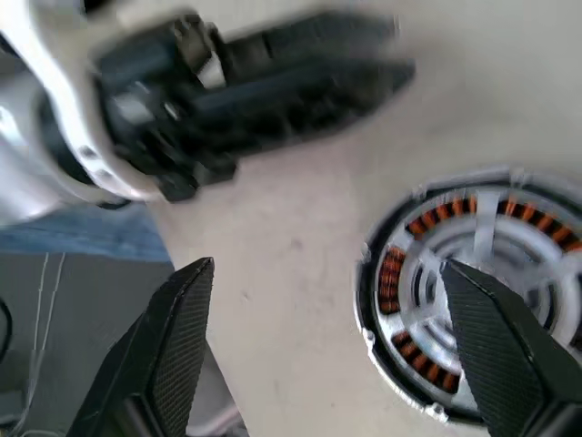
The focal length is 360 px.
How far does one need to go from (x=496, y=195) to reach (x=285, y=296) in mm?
113

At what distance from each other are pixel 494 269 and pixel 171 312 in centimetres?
11.5

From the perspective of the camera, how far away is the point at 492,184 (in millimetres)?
135

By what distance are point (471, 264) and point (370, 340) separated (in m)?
0.050

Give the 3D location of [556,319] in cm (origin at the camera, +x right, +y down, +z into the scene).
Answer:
(9.0, 3.4, 11.9)

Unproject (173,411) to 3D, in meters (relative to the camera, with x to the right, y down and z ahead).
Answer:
(-0.022, 0.037, 0.067)

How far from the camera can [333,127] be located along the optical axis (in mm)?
122

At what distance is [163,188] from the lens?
143 mm

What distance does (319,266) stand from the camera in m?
0.188

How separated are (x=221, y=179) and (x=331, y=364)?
0.104 m

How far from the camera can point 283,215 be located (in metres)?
0.204

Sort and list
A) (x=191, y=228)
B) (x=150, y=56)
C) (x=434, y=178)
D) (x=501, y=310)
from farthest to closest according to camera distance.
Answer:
(x=191, y=228), (x=434, y=178), (x=150, y=56), (x=501, y=310)

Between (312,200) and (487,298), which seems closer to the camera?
(487,298)

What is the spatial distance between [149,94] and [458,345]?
0.115m

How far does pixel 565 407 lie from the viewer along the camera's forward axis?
0.060 metres

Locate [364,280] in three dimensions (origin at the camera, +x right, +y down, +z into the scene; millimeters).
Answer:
(33, 27, 153)

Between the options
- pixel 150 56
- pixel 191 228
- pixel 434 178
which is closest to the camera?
pixel 150 56

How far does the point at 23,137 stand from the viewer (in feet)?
0.421

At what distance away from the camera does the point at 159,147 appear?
12.5cm

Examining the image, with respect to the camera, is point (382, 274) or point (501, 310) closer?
point (501, 310)

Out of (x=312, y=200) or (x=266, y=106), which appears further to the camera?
(x=312, y=200)

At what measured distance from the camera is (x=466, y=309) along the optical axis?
89mm

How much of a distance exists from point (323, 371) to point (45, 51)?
171 mm
